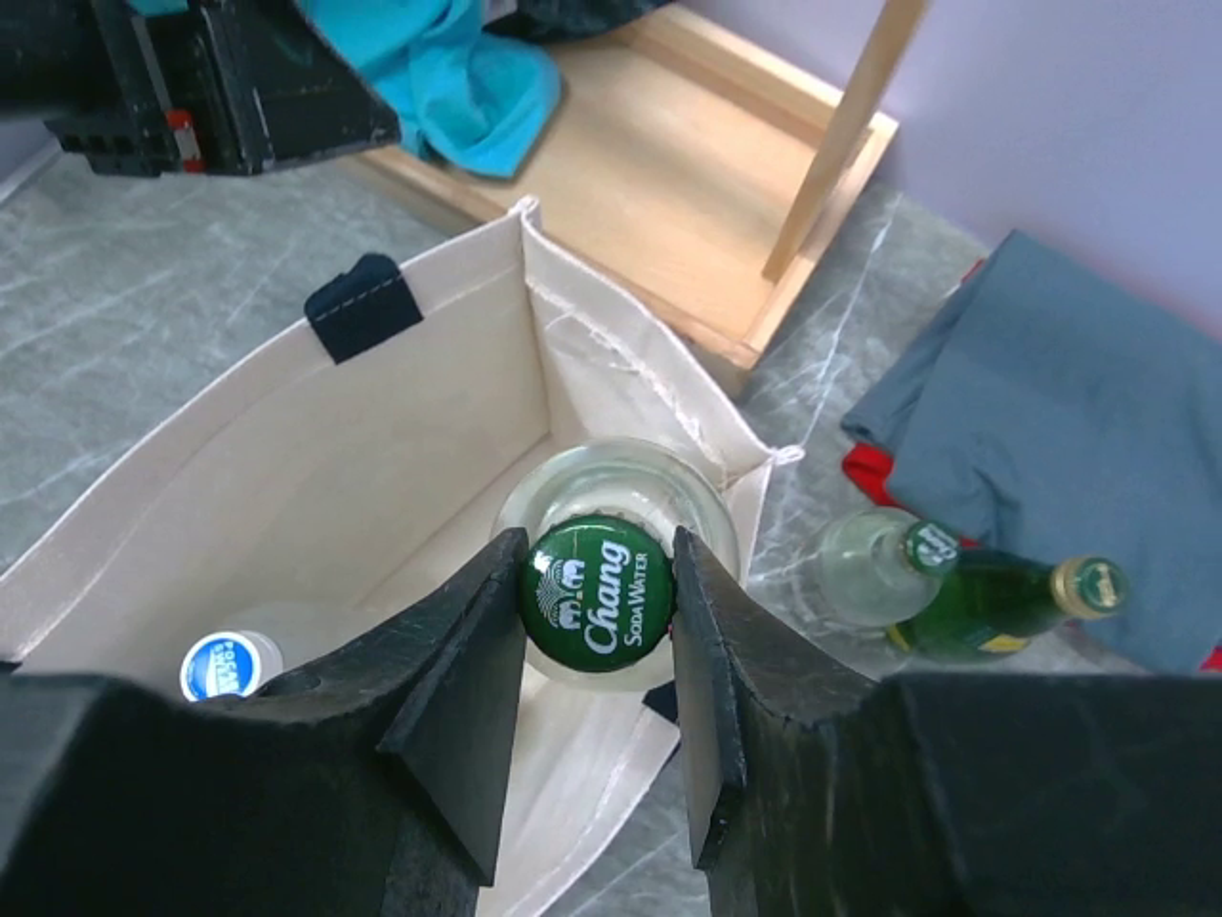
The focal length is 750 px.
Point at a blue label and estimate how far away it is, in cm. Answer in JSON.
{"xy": [218, 669], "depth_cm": 28.0}
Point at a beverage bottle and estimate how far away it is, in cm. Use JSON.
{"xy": [884, 558], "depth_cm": 37.0}
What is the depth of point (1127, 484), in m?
0.487
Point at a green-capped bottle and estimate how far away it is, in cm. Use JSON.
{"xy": [999, 600], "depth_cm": 38.2}
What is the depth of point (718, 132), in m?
0.594
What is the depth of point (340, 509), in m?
0.391
